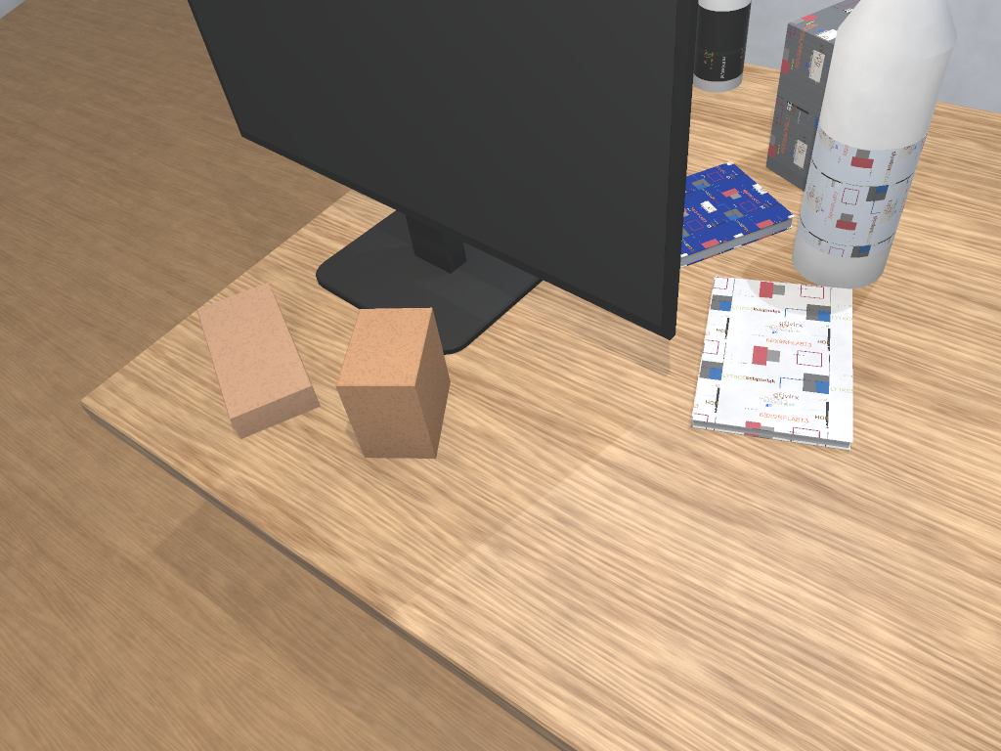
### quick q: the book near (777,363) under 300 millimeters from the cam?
No

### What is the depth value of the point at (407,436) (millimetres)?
Approx. 667 millimeters

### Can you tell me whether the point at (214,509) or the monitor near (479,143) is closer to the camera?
The monitor near (479,143)

